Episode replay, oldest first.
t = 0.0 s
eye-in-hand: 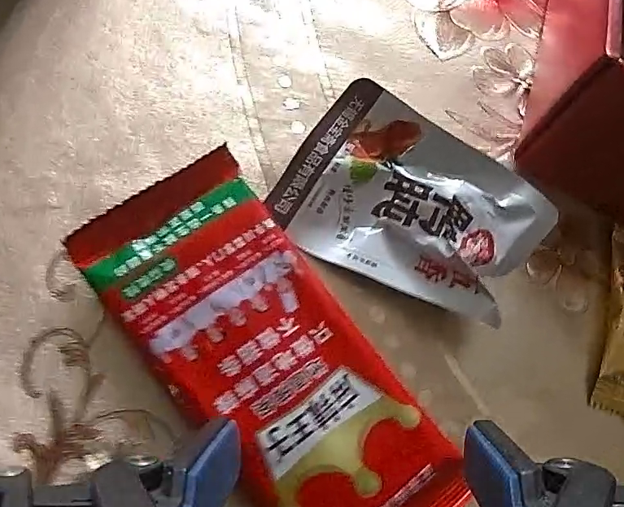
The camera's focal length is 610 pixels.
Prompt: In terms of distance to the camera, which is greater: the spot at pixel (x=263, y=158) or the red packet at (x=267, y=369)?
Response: spot at pixel (x=263, y=158)

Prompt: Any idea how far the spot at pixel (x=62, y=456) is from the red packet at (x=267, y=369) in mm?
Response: 63

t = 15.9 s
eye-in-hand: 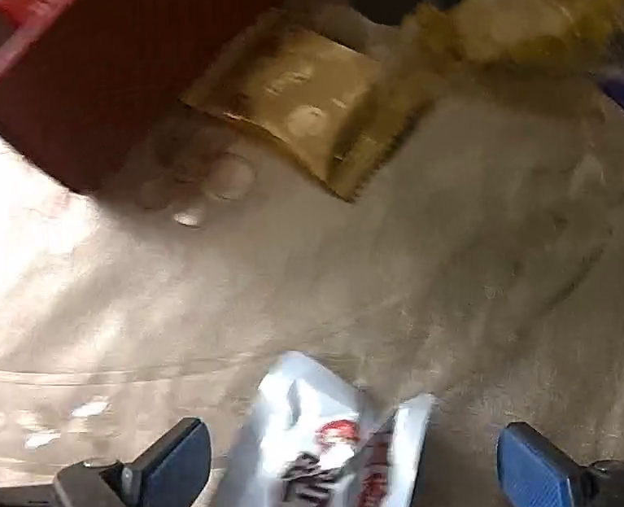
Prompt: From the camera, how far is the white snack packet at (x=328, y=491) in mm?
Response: 142

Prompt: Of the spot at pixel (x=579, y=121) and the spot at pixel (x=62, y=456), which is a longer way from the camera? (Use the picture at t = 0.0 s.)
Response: spot at pixel (x=579, y=121)

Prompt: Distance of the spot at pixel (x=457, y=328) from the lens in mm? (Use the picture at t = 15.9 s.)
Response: 171

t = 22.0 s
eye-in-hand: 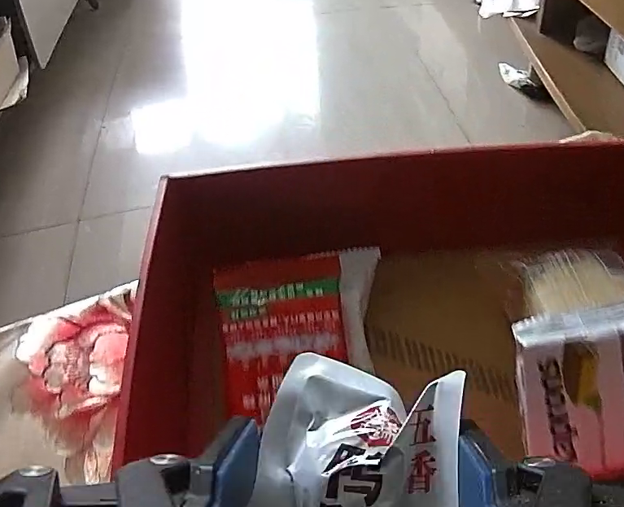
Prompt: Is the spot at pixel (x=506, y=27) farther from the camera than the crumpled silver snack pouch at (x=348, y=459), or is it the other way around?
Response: spot at pixel (x=506, y=27)

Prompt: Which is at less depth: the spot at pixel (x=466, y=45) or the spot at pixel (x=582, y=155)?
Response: spot at pixel (x=582, y=155)

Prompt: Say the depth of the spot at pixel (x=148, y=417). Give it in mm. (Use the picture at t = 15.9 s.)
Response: 178

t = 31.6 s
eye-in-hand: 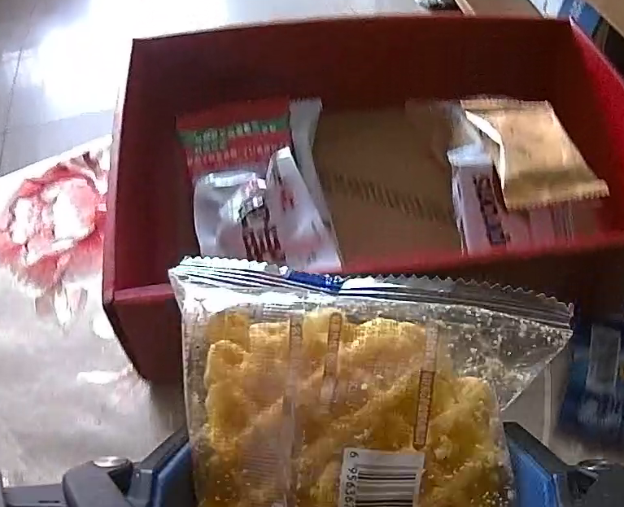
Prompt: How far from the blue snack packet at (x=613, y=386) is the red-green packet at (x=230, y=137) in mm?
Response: 224

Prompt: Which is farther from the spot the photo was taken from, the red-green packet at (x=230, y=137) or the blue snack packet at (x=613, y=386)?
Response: red-green packet

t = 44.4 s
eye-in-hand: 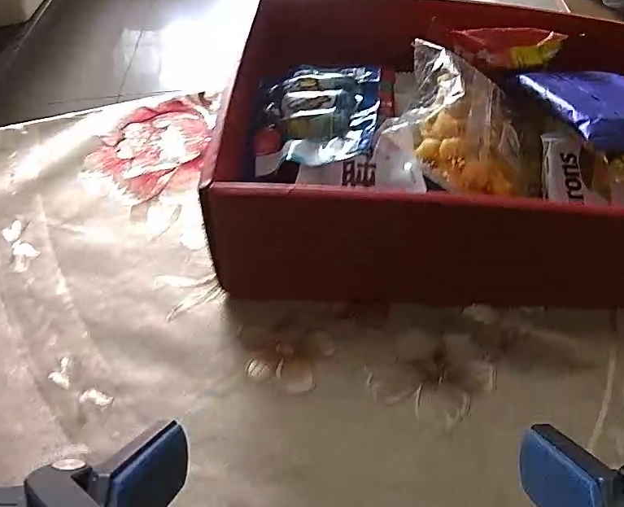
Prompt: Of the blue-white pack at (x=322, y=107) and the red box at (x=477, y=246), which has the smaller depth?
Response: red box

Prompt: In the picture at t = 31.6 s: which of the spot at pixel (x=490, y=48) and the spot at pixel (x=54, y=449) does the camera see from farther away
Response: spot at pixel (x=490, y=48)

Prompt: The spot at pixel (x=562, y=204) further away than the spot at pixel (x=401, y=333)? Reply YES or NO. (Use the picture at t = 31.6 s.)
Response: YES.

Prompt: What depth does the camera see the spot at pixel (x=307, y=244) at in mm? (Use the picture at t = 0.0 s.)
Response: 190

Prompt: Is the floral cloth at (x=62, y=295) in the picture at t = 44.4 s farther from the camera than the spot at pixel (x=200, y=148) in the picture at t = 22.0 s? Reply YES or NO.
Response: NO.

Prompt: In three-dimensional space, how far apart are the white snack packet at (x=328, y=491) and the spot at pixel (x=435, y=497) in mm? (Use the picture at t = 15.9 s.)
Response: 34

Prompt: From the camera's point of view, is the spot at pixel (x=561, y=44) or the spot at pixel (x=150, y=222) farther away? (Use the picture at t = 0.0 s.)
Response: spot at pixel (x=561, y=44)

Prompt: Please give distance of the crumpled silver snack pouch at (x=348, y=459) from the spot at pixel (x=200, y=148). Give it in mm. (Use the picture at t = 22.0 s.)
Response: 822

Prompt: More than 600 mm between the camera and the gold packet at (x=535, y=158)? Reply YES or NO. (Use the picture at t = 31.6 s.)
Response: NO.

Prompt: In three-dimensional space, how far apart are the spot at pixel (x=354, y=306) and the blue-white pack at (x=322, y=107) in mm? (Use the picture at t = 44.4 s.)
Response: 98

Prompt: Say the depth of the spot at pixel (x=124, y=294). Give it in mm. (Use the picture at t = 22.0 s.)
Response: 341

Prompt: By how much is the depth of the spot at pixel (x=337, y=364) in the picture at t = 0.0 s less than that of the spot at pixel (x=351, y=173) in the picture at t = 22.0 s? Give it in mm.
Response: 137

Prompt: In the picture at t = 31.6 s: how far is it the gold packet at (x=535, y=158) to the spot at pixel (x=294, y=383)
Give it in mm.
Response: 185

